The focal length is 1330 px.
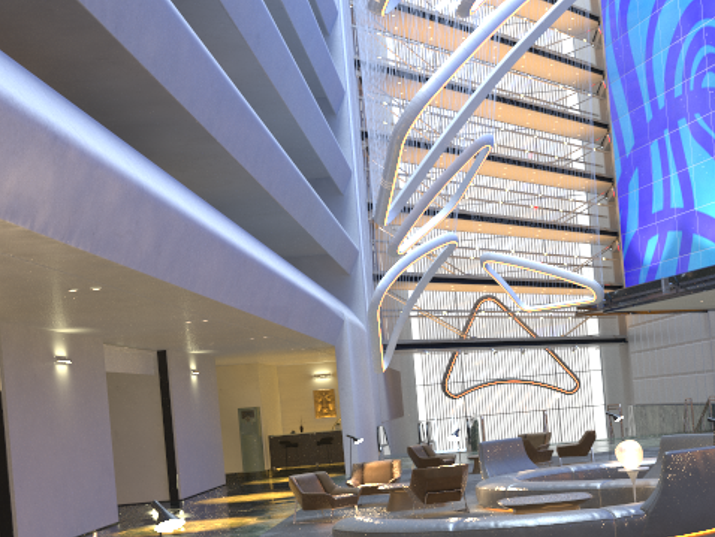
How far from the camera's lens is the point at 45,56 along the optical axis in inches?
716

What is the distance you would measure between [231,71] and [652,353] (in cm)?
3394

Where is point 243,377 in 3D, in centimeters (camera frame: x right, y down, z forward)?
(-367, 353, 4289)

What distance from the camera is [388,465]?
2362cm

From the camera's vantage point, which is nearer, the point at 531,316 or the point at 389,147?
the point at 389,147

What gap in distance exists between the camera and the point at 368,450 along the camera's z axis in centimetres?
3891

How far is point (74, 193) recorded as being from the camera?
1201cm

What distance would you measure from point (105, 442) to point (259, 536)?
20.4 feet

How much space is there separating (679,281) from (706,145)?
4.29 m

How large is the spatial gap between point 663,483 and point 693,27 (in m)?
27.6

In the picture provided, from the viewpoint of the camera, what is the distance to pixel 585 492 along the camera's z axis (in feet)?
55.4

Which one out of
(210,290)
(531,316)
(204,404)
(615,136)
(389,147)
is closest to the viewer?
(210,290)

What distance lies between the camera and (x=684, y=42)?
39.7m

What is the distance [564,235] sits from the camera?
61.4 metres

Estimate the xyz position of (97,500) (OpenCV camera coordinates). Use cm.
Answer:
(-460, 412, 2360)

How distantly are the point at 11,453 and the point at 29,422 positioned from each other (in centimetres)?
100

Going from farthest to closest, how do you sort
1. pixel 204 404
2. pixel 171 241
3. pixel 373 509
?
pixel 204 404 → pixel 373 509 → pixel 171 241

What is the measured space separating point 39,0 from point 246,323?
9.61 m

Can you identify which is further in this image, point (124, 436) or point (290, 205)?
point (124, 436)

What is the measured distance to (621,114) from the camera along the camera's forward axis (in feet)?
145

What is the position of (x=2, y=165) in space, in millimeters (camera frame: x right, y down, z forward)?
(-2652, -757, 10285)

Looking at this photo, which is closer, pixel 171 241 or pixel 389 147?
pixel 171 241

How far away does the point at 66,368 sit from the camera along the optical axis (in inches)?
893
